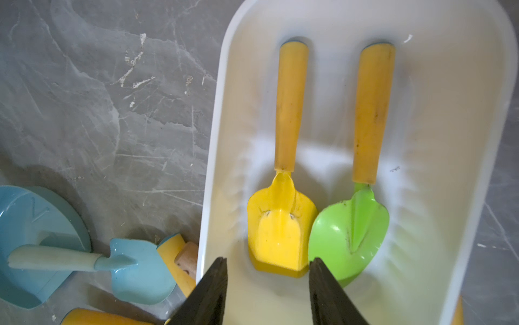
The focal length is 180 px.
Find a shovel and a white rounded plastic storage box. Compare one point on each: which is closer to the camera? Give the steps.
Shovel: pixel (282, 212), depth ≈ 15.8 cm
White rounded plastic storage box: pixel (453, 38), depth ≈ 11.1 cm
Compare the depths: 11.1 < 15.8
Closer to the camera: white rounded plastic storage box
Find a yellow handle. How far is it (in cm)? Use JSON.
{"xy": [377, 55], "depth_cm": 14.0}
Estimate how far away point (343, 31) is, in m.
0.14
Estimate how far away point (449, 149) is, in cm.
11.8
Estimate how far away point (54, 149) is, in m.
0.23
